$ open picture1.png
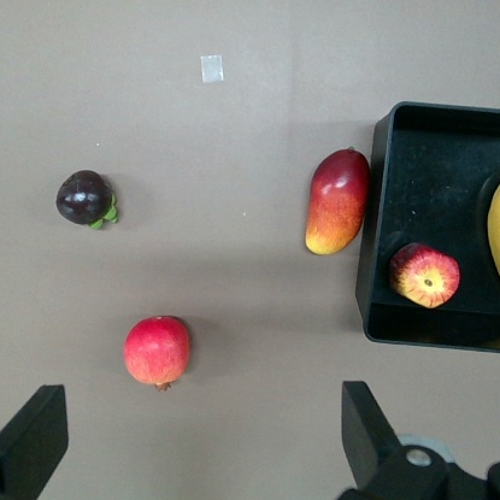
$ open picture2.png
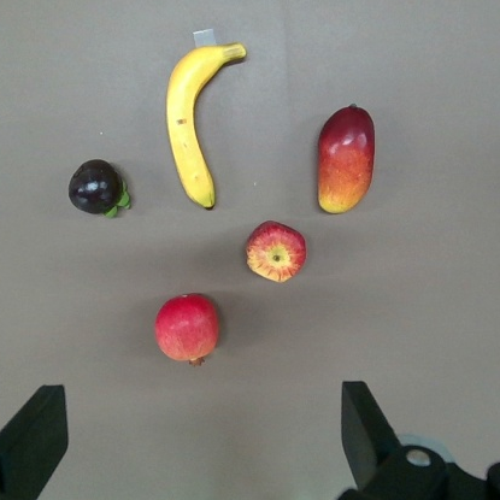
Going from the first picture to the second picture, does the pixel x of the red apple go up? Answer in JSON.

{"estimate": "no"}

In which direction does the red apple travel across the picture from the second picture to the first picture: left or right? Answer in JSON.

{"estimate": "right"}

